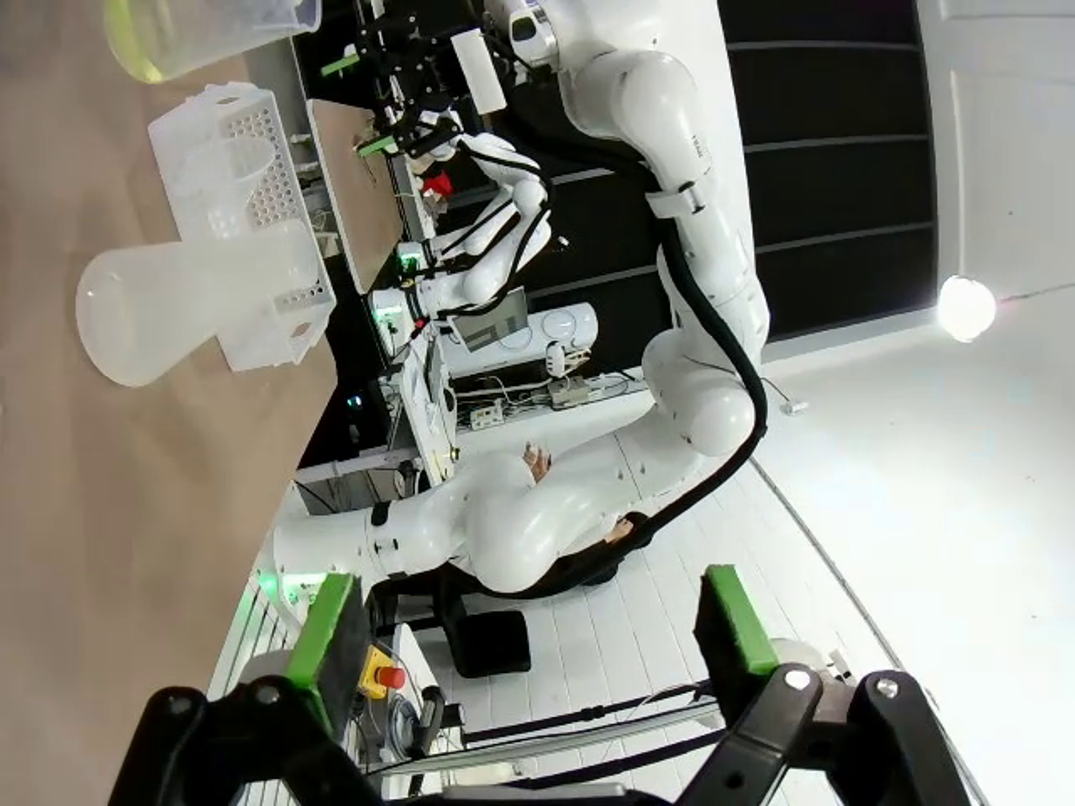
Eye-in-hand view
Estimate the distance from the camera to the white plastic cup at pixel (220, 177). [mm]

463

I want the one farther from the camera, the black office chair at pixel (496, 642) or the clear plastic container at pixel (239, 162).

black office chair

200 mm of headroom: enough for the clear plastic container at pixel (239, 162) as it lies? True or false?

true

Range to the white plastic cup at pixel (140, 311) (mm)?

390

